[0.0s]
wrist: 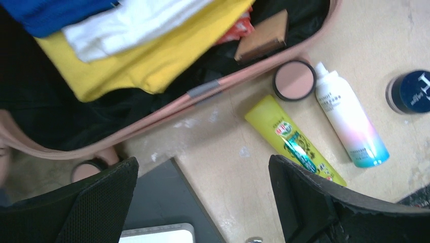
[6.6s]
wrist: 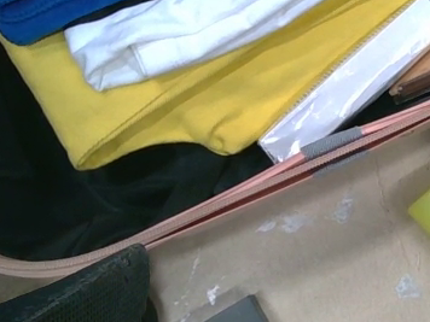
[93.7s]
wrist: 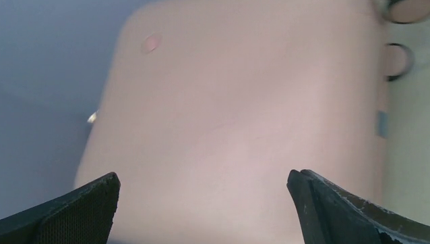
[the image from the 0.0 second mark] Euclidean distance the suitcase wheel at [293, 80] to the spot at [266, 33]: 6.9 centimetres
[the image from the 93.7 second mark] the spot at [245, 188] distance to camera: 29.3 centimetres
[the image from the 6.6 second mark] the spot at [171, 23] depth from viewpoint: 30.9 centimetres
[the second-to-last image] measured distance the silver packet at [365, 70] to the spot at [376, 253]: 12.7 centimetres
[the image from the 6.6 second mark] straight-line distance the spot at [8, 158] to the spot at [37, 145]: 2.4 centimetres
